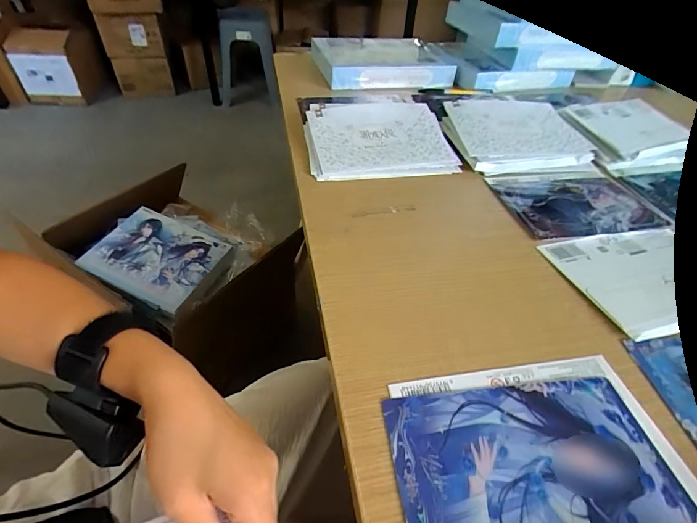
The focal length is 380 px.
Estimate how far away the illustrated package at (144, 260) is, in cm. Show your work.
Edges: (75, 262), (234, 252)
Actual size ≈ 33.6 cm
Apparent size = √((234 − 75)² + (262 − 252)²) = 159 px
Depth = focal length × actual size / apparent size = 380 × 33.6 / 159 = 80.3 cm
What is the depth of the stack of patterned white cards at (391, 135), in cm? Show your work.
Edges: (309, 165), (458, 157)
Actual size ≈ 20.0 cm
Apparent size = √((458 − 309)² + (165 − 157)²) = 149 px
Depth = focal length × actual size / apparent size = 380 × 20.0 / 149 = 51.0 cm
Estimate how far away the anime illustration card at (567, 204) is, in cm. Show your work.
Edges: (486, 180), (670, 224)
Actual size ≈ 22.8 cm
Apparent size = √((670 − 486)² + (224 − 180)²) = 189 px
Depth = focal length × actual size / apparent size = 380 × 22.8 / 189 = 45.8 cm
